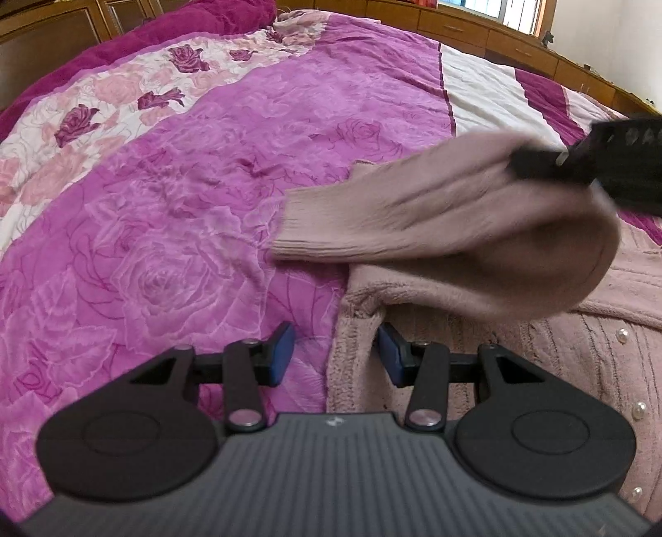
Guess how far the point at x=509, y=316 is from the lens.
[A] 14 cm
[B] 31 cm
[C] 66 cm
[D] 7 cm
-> A
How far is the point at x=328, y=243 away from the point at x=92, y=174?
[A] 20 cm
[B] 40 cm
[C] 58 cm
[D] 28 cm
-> D
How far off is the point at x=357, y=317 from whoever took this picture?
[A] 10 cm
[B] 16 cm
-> B
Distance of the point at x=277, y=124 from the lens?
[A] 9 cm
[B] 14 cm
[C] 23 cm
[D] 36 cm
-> D
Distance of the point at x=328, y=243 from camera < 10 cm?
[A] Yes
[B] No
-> B
